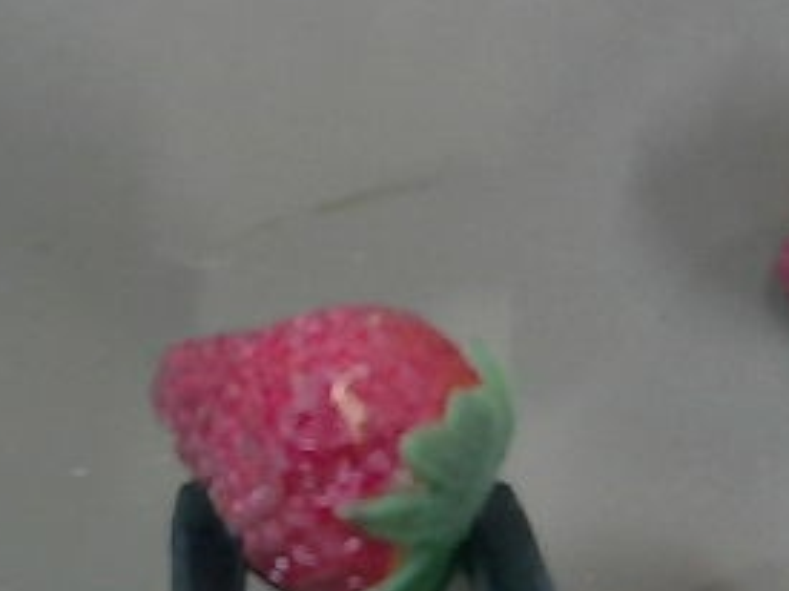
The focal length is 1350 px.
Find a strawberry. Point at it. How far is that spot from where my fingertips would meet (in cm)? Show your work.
Where the fingertips would meet: pixel (348, 568), depth ≈ 15.9 cm
Strawberry: pixel (339, 434), depth ≈ 13.6 cm
Forward = object depth - fingertip depth = 13.6 - 15.9 = -2.3 cm
Right of the fingertips ≈ -0.3 cm
Down from the fingertips ≈ -1.9 cm
Distance = sqrt(forward^2 + right^2 + down^2) = sqrt((-2.3)^2 + (-0.3)^2 + (-1.9)^2) = 3.0 cm
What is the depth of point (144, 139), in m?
0.168
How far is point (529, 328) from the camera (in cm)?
17.8
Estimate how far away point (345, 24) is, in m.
0.162
